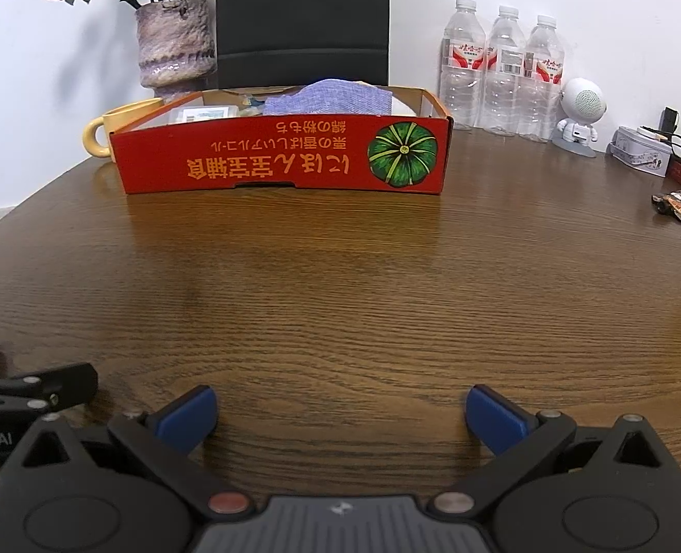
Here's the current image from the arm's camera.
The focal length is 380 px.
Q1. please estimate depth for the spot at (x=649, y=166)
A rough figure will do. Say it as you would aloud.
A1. fifty centimetres

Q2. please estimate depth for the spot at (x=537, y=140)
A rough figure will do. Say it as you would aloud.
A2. fifty-six centimetres

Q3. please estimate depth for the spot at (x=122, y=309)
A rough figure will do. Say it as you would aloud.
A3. twenty centimetres

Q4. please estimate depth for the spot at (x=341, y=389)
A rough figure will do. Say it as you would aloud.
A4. sixteen centimetres

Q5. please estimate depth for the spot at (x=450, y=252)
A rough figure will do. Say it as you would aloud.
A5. twenty-five centimetres

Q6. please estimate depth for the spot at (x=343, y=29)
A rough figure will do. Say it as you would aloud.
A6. forty-four centimetres

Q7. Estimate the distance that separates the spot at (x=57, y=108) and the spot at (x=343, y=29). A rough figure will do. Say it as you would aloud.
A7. sixty-nine centimetres

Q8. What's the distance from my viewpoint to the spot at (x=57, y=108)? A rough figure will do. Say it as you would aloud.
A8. sixty-four centimetres

